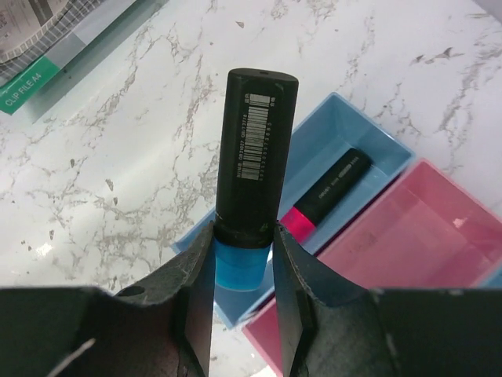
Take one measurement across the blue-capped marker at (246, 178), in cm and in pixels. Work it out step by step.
Physical span ≈ 2.5 cm
Opposite edges: (218, 175), (282, 184)
Apparent span = √((282 - 218)² + (184 - 175)²) = 65 px
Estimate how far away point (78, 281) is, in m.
0.33
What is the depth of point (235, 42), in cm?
33.3
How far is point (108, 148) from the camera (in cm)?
35.0
